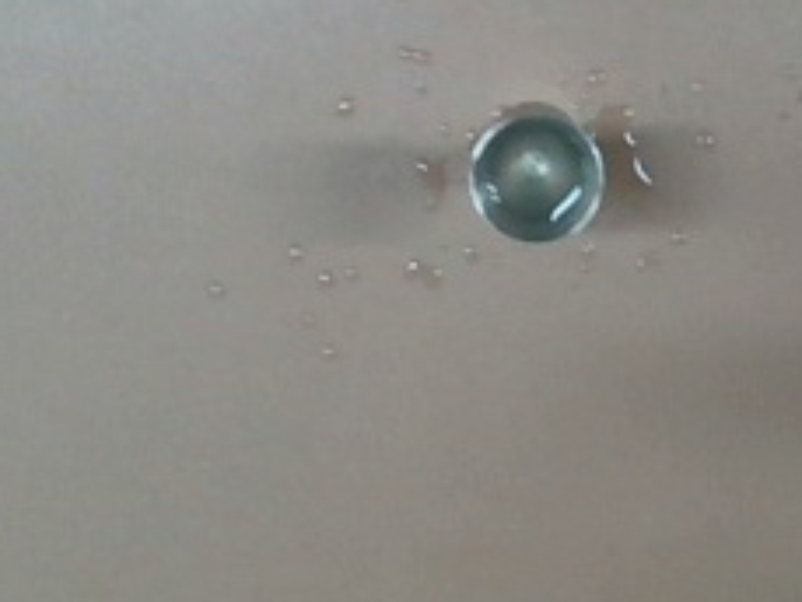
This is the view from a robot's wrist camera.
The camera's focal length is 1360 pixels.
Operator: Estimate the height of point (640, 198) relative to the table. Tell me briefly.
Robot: It's 0.0 centimetres up.
